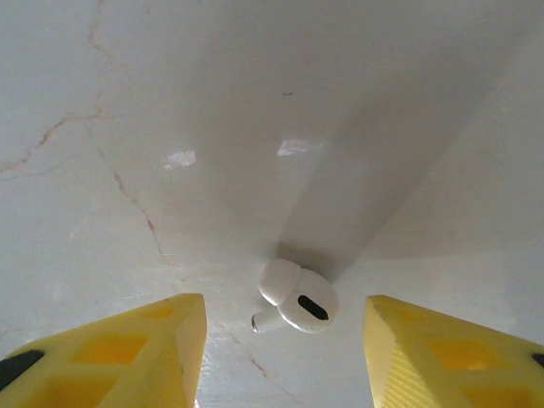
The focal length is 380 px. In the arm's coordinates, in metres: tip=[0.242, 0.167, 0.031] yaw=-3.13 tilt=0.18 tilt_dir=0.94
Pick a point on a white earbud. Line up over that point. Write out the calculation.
White earbud: at (296, 300)
Going straight down, the gripper lands at: (288, 283)
Gap right in the image ≈ 0.003 m
Gap up in the image ≈ -0.003 m
Image right, in the arm's axes = (cos(yaw), sin(yaw)) = (cos(-3.13), sin(-3.13)) = (-1.000, -0.012)
Image up, in the arm's axes = (-sin(yaw), cos(yaw)) = (0.012, -1.000)
Move = gap right * image right + gap up * image up = 0.003 * (-1.000, -0.012) + (-0.003) * (0.012, -1.000) = (-0.003, 0.003) m
New position = tip + move = (0.242, 0.167) + (-0.003, 0.003) = (0.239, 0.170) m
Length of the move = sqrt((-0.003)^2 + 0.003^2) = 0.004 m
Lined up before moving (within 0.02 m)? 0.004 < 0.02, so yes
